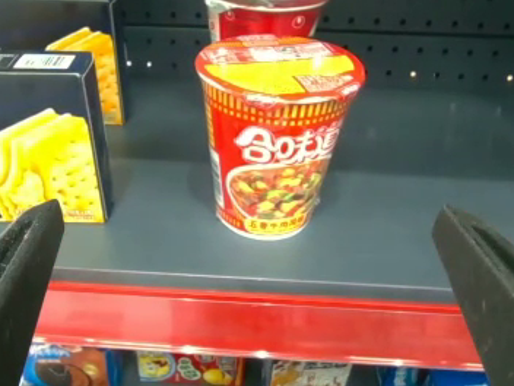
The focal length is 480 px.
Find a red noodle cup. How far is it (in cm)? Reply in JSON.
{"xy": [284, 81], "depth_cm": 24.0}
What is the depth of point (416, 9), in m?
0.421
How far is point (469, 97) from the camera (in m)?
0.453
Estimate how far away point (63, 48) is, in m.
0.374
